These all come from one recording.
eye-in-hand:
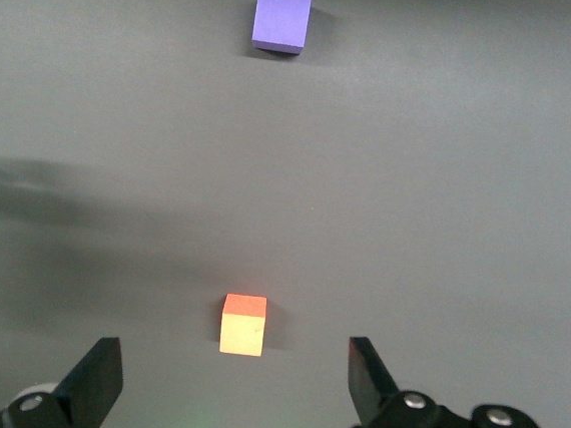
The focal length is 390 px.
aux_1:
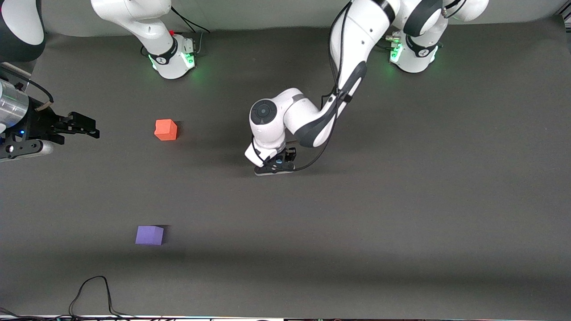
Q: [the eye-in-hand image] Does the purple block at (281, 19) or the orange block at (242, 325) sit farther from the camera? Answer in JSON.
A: {"estimate": "orange block"}
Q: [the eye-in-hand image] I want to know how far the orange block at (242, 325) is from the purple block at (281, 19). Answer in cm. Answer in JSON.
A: {"estimate_cm": 39.7}
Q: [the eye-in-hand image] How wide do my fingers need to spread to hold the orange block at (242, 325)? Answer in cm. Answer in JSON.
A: {"estimate_cm": 6.4}
